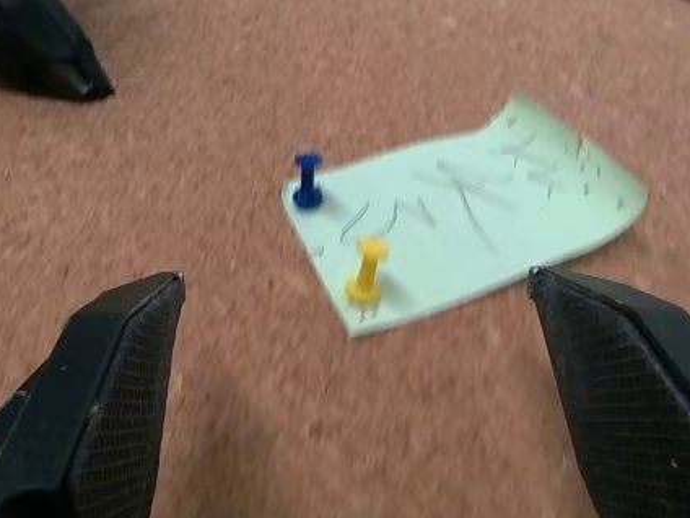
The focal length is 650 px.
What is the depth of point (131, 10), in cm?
24.0
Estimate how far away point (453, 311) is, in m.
0.14
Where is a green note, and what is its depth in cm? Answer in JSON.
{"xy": [503, 199], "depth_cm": 16.2}
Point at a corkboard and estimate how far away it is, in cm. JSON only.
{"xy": [384, 478], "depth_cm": 11.3}
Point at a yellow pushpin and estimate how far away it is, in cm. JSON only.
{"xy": [362, 290], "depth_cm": 14.0}
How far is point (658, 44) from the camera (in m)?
0.21
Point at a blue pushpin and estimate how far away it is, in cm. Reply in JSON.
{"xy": [308, 196], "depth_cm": 15.9}
